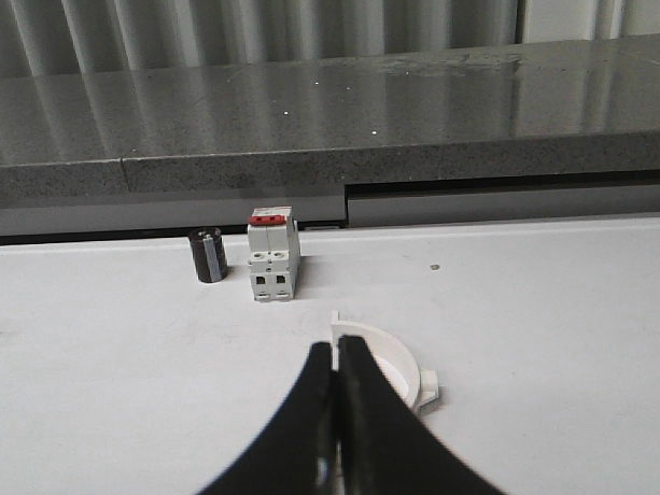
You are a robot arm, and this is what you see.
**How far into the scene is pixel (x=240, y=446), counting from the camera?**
Roughly 33.3 centimeters

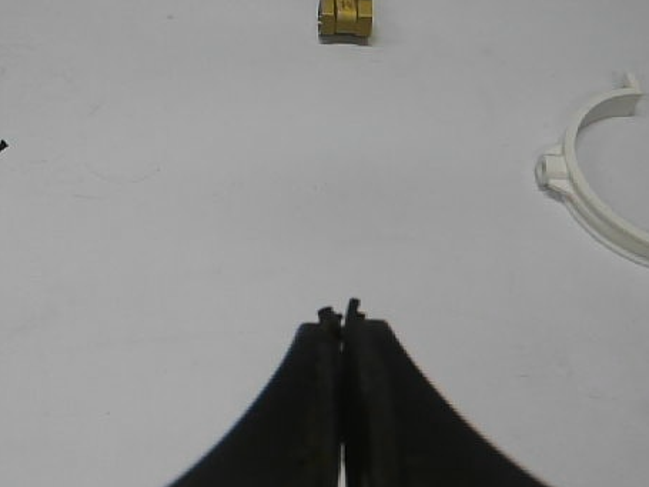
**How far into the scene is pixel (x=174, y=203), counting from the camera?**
Roughly 38.4 centimeters

